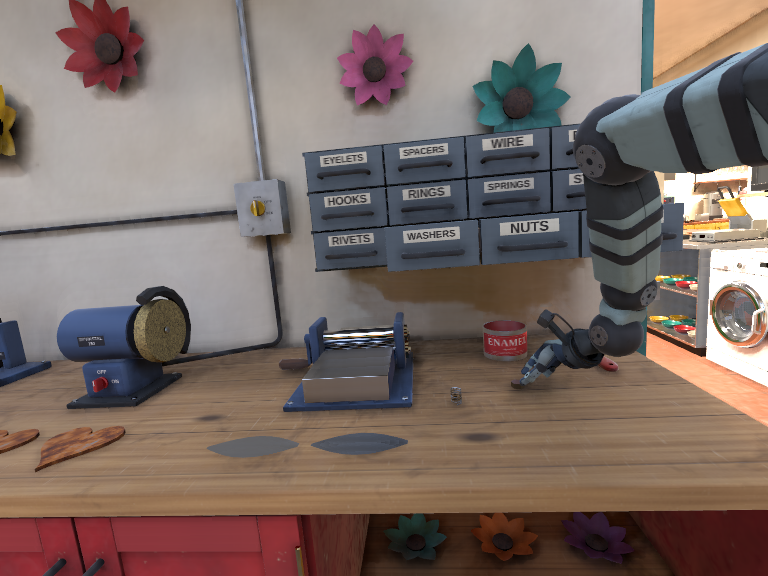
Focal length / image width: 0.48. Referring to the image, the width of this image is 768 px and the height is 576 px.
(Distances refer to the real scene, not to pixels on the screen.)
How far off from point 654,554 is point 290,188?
120.0 centimetres

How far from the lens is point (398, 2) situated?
952 mm

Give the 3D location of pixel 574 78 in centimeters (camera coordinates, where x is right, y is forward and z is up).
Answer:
(47.1, 94.6, 51.8)

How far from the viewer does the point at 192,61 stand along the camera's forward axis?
3.338 feet

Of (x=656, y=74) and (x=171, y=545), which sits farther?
(x=656, y=74)

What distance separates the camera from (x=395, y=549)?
2.777 feet

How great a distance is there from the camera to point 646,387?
0.69 m

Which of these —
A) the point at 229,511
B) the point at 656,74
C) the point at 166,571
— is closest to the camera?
the point at 229,511

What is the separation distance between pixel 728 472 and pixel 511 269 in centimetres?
64.0

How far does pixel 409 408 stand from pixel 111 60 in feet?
3.83

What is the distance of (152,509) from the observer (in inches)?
20.12

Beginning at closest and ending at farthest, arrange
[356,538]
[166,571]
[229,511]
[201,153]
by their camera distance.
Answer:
1. [229,511]
2. [166,571]
3. [356,538]
4. [201,153]

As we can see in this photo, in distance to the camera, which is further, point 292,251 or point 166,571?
point 292,251

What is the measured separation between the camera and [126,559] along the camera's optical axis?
54.3cm

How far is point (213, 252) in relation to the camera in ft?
3.60

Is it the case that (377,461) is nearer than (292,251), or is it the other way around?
(377,461)

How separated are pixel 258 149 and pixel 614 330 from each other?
92.3 cm

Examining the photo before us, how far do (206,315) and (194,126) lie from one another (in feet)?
1.74

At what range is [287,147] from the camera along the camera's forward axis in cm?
103.2

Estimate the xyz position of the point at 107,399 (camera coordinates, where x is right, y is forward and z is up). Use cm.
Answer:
(-58.7, 81.2, -23.7)

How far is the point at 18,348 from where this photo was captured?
109.2 centimetres

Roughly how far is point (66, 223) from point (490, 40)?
128.1 cm

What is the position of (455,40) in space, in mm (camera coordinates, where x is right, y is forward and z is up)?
(179, 955, 618)
